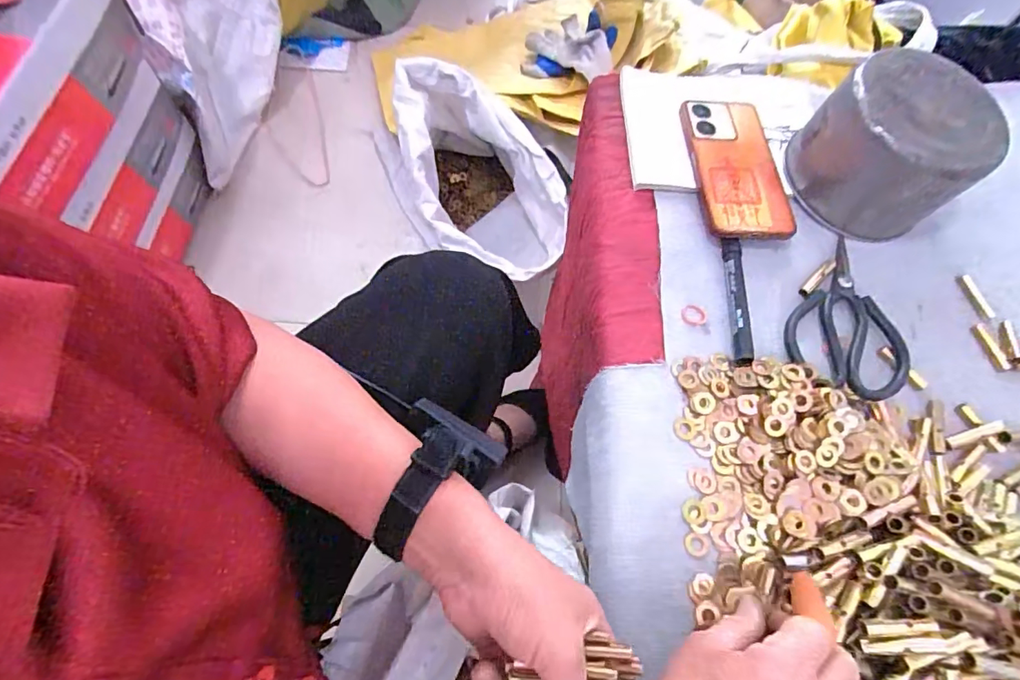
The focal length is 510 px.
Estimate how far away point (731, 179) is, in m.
0.472
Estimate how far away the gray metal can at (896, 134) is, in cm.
45.7
